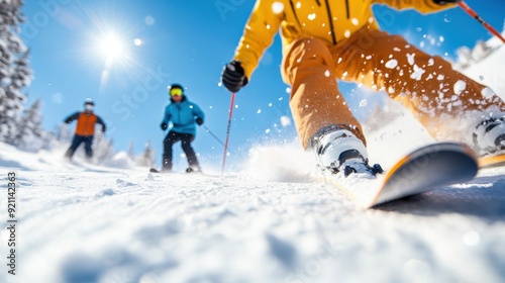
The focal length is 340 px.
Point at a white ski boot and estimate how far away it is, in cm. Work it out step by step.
Position in the image: (343, 154)
Edges: (314, 140), (383, 171)
Span in the image = sqrt((383 - 314)^2 + (171 - 140)^2) = 76 px
True span: about 27.5 cm
Distance = focal length * true span / span in the image = 340 * 27.5 / 76 = 123.0 cm
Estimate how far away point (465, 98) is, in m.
1.45
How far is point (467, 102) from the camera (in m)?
1.45
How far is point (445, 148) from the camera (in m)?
0.91
